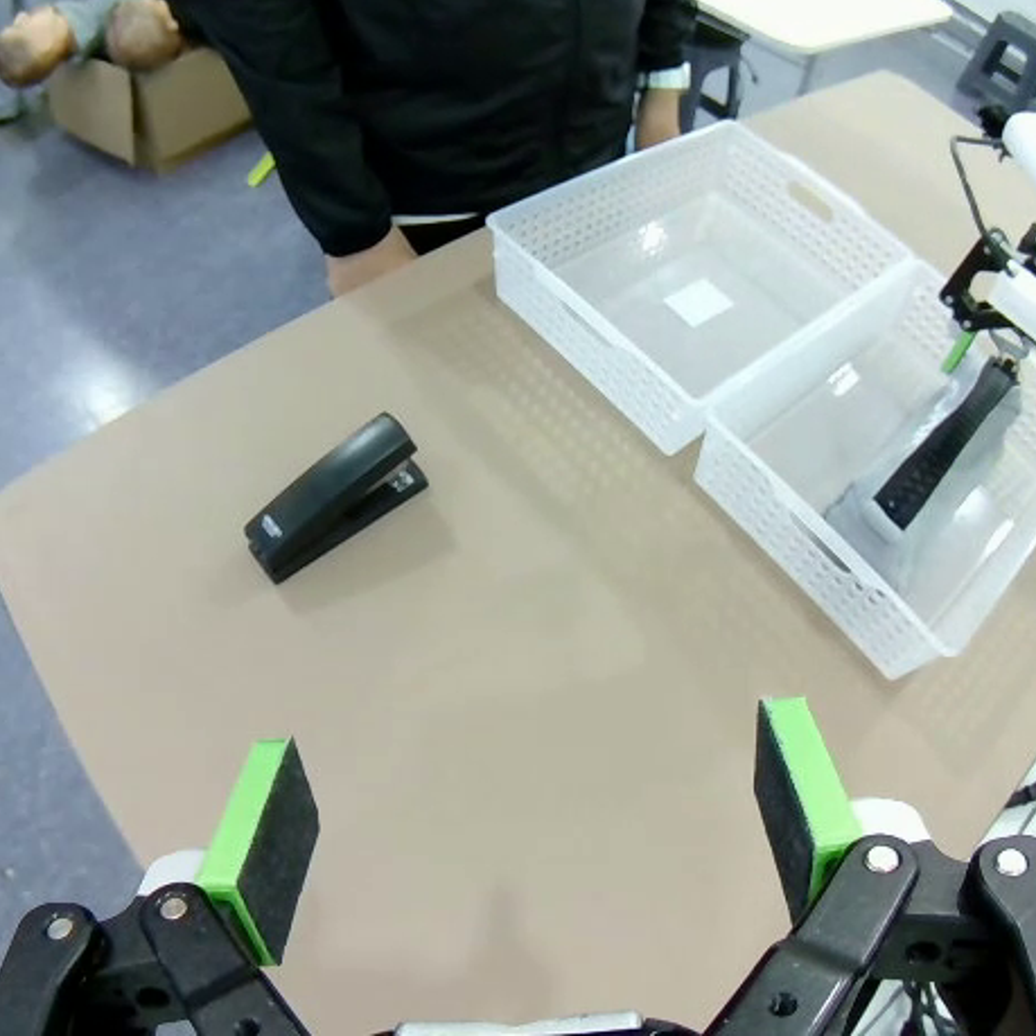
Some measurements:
As seen in the frame, should the black stapler be carried up or down to reach the basket located at [673, 262]?
up
left or right: which way does the basket located at [673, 262] go to reach the black stapler?
left
